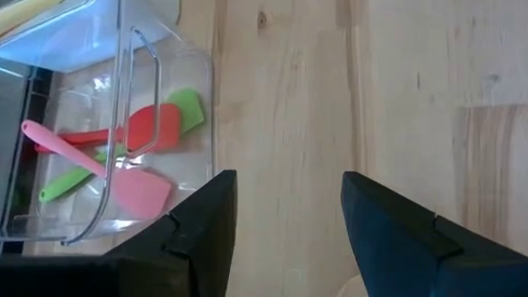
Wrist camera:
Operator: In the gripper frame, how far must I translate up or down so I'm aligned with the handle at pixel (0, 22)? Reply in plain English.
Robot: Around 0.035 metres up, I think.
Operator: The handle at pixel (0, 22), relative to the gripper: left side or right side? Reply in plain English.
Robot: The answer is left.
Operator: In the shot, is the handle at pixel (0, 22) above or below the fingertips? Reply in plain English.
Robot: In the shot, the handle at pixel (0, 22) is above the fingertips.
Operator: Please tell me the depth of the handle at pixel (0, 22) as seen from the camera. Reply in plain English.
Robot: Around 0.314 metres.
